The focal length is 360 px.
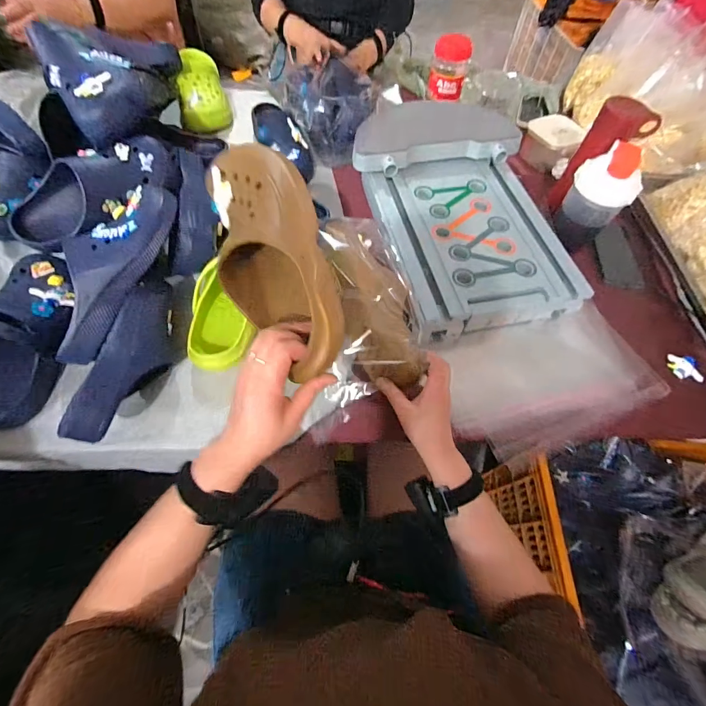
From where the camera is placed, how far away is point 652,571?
59.2 cm

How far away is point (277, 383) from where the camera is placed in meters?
0.310

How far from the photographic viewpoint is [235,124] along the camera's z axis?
907 millimetres

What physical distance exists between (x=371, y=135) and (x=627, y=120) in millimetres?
424

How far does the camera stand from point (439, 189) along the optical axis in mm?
704

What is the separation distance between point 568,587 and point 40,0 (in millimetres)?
1644

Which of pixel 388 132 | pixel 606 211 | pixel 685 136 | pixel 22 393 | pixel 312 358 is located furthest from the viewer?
pixel 685 136

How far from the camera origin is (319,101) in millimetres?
741

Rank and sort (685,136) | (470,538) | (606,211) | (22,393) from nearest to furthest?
1. (470,538)
2. (22,393)
3. (606,211)
4. (685,136)

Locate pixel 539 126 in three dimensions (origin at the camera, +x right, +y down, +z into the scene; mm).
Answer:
(430, -521, 824)

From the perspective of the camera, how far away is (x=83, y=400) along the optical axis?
1.436 feet

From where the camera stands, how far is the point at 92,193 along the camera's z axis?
1.796ft

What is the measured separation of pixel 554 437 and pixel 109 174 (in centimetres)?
80.1

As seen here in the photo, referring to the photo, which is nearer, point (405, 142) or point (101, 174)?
point (101, 174)

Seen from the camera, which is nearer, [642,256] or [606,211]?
[606,211]

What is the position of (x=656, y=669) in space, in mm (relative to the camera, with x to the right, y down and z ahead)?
(523, 546, 604)

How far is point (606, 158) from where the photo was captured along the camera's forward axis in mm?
571

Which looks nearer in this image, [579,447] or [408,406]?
[408,406]

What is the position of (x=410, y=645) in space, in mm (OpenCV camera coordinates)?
(65, 331, 397)

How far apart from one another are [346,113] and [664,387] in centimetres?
77.1

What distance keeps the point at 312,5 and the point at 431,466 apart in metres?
1.313

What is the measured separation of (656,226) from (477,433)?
23.71 inches

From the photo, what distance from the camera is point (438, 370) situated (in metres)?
0.480
